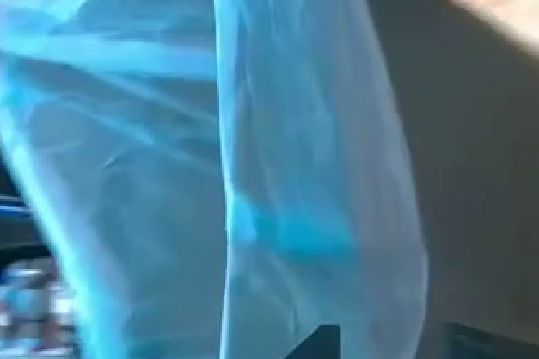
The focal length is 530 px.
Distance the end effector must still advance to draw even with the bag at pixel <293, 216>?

3.5 cm

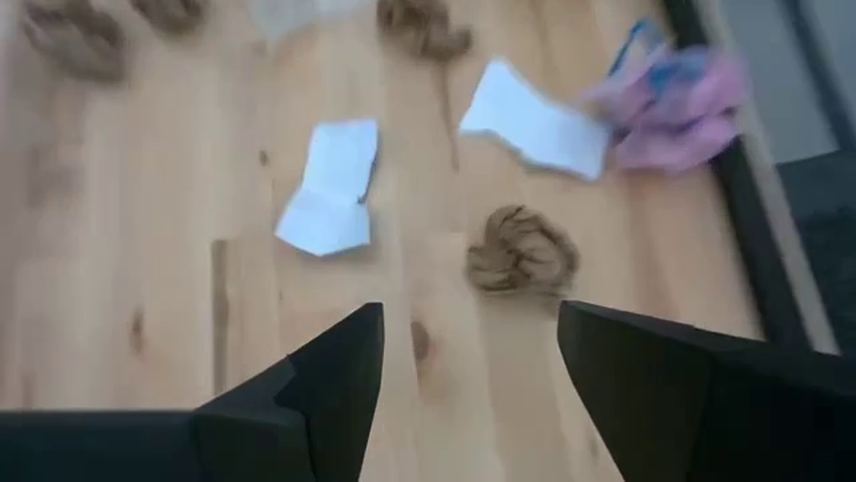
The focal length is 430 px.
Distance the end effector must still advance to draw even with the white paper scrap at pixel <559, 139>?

23.2 cm

